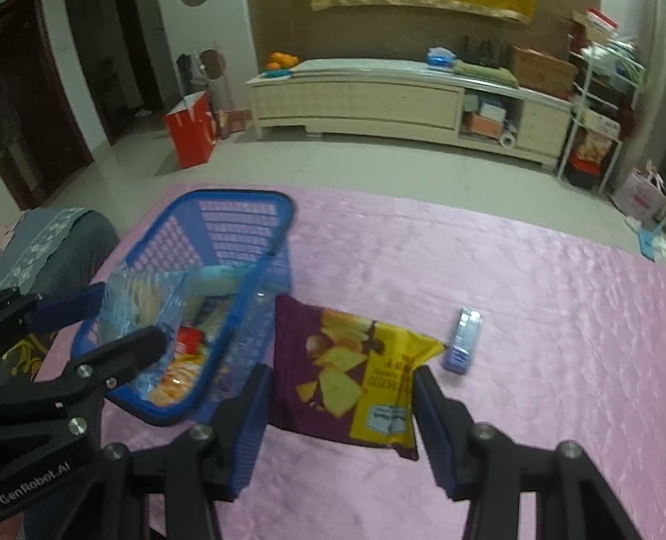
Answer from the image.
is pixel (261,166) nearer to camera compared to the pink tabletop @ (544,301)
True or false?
false
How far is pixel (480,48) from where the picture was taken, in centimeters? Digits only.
120.3
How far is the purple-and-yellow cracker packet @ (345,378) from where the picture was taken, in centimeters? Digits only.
10.1
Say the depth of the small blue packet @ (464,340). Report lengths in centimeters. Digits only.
31.1
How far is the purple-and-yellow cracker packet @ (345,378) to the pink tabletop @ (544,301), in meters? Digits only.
0.375
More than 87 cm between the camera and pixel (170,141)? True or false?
true
